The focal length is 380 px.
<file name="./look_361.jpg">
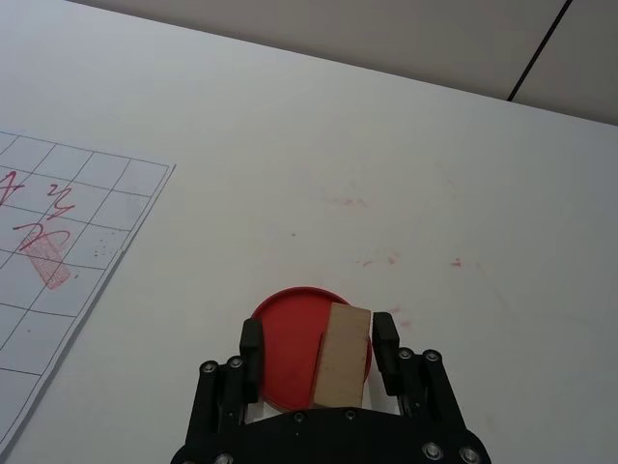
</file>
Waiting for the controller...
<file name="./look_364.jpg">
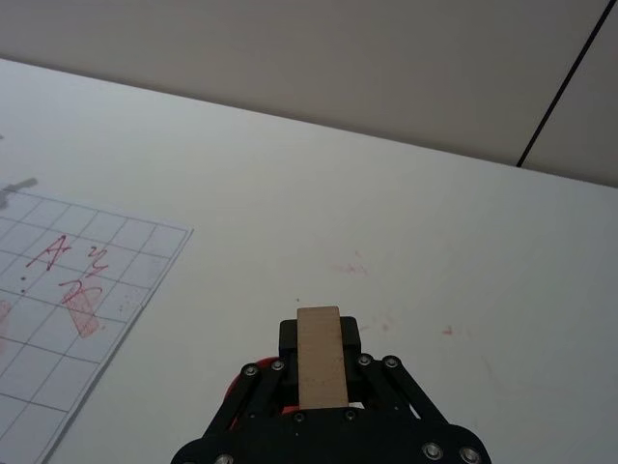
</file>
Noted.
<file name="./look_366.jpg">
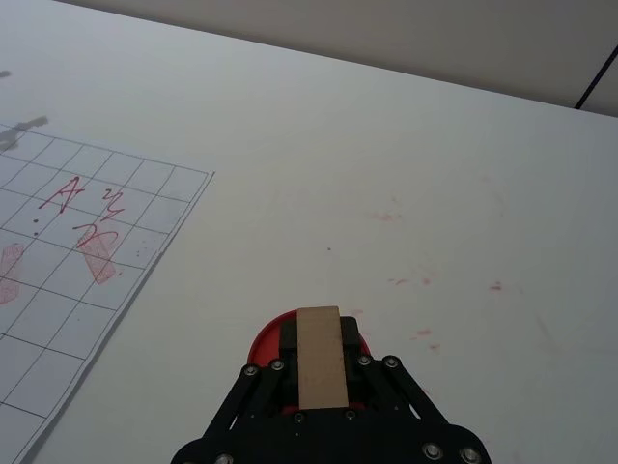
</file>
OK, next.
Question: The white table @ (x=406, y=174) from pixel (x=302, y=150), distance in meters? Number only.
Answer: 0.081

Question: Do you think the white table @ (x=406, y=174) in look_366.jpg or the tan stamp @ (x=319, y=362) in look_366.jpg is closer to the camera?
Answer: tan stamp

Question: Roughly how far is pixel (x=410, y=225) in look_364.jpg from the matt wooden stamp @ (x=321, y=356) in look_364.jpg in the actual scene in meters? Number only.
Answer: 0.204

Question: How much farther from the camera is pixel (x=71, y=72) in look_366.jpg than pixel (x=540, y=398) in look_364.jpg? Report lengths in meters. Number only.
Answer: 0.108

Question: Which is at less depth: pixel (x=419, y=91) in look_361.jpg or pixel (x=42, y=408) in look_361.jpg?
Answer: pixel (x=42, y=408) in look_361.jpg

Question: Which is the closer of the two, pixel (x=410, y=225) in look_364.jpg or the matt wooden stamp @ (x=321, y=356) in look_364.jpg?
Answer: matt wooden stamp @ (x=321, y=356) in look_364.jpg

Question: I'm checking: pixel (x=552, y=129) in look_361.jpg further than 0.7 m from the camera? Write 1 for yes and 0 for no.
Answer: 0

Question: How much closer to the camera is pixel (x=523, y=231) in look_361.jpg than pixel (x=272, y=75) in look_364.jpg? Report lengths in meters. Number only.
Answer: 0.137

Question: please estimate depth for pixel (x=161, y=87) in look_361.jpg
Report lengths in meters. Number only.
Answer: 0.303

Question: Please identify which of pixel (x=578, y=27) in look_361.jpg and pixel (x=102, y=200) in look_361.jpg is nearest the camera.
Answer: pixel (x=102, y=200) in look_361.jpg

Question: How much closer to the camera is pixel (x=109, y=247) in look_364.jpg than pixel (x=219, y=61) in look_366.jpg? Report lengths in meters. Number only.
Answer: 0.078

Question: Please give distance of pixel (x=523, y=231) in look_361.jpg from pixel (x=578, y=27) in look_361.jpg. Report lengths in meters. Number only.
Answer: 0.208

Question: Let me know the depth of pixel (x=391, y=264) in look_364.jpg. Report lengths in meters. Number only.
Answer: 0.293

